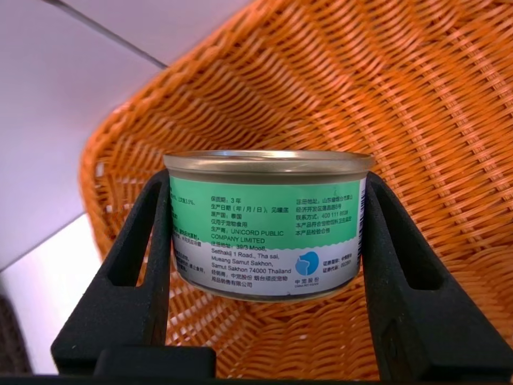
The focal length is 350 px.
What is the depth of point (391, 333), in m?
0.083
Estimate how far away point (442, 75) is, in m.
0.197
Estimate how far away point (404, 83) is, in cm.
20.5
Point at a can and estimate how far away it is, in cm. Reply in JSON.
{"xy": [265, 224], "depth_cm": 9.2}
